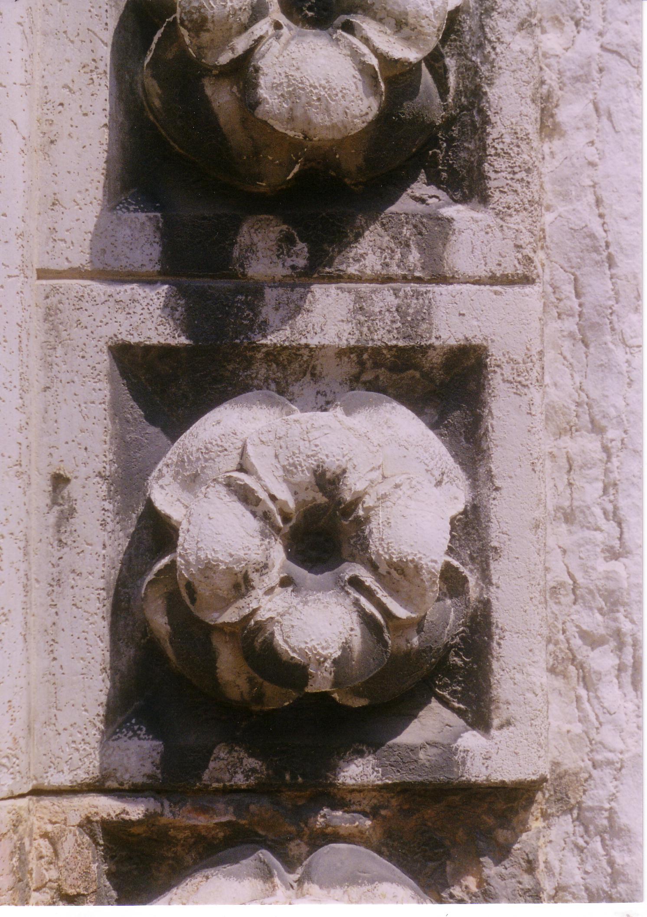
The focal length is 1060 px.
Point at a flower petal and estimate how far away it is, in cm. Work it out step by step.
Position in the image: (203, 645)
Opposite edges: (144, 581), (263, 708)
Size in the image = √((263 − 144)² + (708 − 581)²) = 174 px
Physical size ≈ 14.3 cm
Distance from the camera = focal length × physical size / size in the image = 1060 × 14.3 / 174 = 87.1 cm
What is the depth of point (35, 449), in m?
0.911
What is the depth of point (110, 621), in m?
0.907
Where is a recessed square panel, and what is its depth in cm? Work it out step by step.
Position in the image: (312, 372)
Opposite edges: (40, 753), (540, 313)
Size in the image = √((540 − 40)² + (753 − 313)²) = 666 px
Physical size ≈ 57.3 cm
Distance from the camera = focal length × physical size / size in the image = 1060 × 57.3 / 666 = 91.2 cm
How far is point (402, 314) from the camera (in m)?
0.924
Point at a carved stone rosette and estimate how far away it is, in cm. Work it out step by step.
Position in the image: (306, 551)
Opposite edges: (166, 650), (447, 452)
Size in the image = √((447 − 166)² + (650 − 452)²) = 344 px
Physical size ≈ 27.3 cm
Distance from the camera = focal length × physical size / size in the image = 1060 × 27.3 / 344 = 84.1 cm
